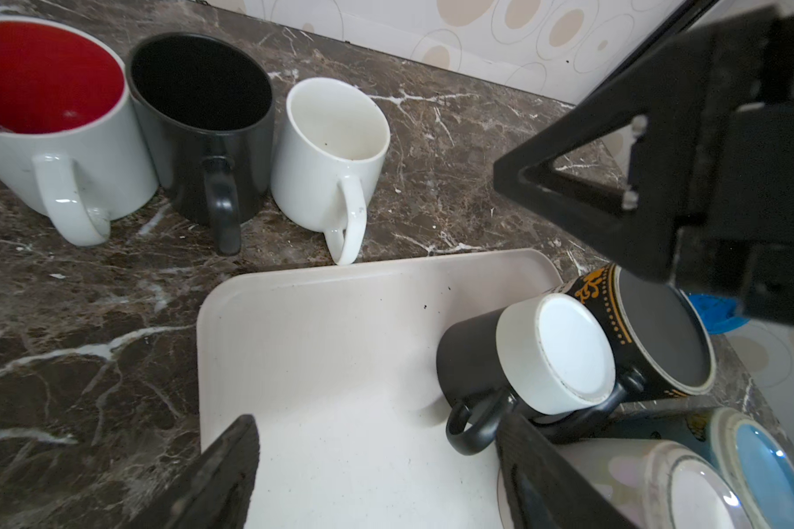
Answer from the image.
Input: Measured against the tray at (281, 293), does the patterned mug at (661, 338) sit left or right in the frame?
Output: Right
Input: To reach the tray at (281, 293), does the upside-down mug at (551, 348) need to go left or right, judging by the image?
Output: Left
